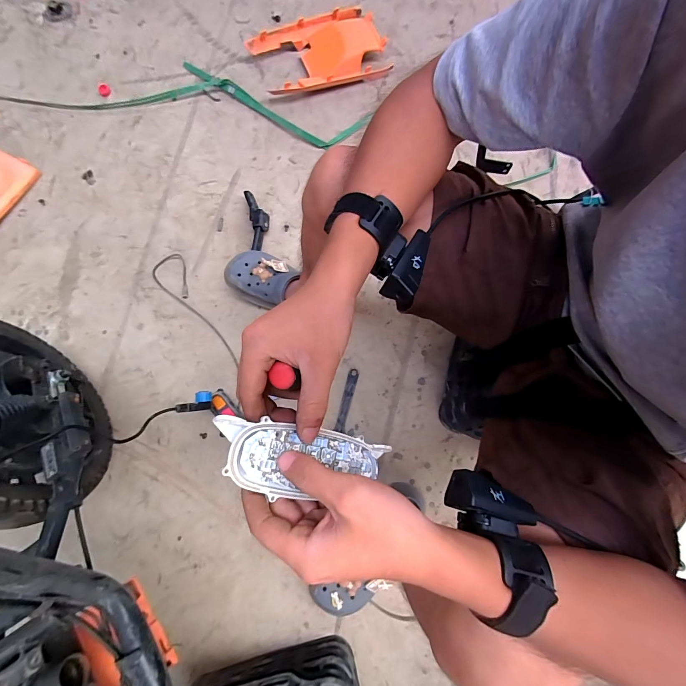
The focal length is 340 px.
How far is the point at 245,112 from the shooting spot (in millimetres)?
957

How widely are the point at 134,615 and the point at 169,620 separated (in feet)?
1.046

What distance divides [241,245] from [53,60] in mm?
876

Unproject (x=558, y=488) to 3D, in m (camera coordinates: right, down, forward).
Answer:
(0.213, 0.144, 0.332)

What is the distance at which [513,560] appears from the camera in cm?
22.4

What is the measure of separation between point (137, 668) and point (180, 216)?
0.876 m

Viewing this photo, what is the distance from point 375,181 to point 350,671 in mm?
739

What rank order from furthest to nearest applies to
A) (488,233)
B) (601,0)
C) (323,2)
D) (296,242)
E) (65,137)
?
1. (323,2)
2. (65,137)
3. (296,242)
4. (488,233)
5. (601,0)

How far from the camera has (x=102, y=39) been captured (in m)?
1.035

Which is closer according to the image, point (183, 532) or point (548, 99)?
point (548, 99)

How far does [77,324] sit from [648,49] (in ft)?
3.349

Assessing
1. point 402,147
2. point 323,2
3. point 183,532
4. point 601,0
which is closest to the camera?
point 601,0

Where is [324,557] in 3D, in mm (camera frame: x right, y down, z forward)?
(-11, 131, 206)

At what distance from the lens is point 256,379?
0.802 ft

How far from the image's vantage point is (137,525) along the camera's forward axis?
0.698m

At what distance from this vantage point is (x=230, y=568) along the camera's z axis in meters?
0.685

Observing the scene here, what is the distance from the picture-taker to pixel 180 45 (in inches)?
40.21

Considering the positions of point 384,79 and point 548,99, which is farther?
point 384,79

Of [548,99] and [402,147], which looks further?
[402,147]

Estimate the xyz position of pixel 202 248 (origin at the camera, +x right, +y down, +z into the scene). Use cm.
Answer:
(-35.6, -23.8, 85.0)

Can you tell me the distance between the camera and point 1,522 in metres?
0.459

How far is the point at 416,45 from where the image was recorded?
1.027m

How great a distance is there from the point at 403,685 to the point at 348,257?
79.3cm
